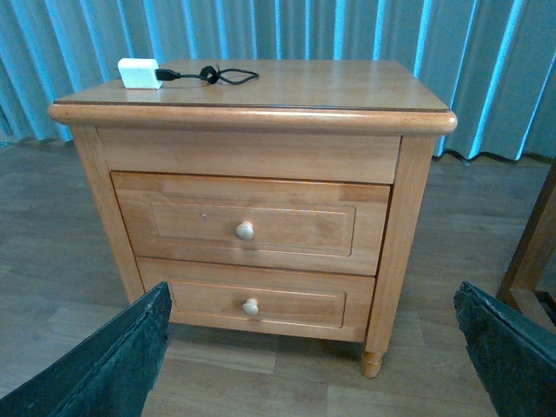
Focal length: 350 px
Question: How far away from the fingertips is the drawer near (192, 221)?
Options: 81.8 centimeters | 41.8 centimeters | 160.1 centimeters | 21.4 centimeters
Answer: 41.8 centimeters

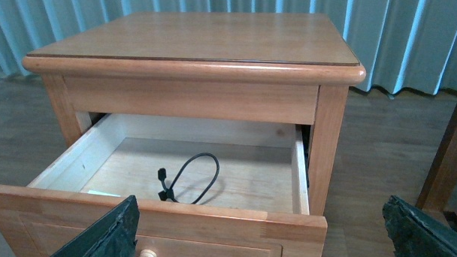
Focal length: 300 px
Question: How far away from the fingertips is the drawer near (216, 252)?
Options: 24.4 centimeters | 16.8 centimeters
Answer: 24.4 centimeters

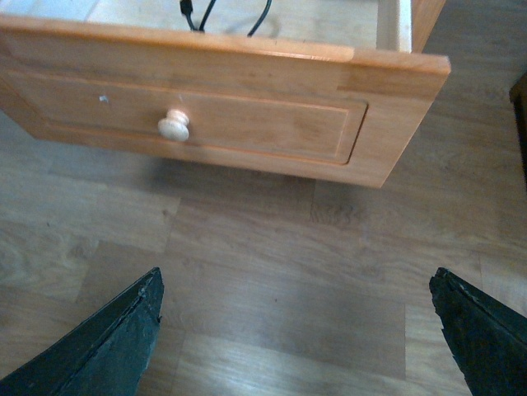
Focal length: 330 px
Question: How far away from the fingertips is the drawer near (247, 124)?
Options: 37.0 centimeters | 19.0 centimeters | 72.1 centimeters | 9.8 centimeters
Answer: 19.0 centimeters

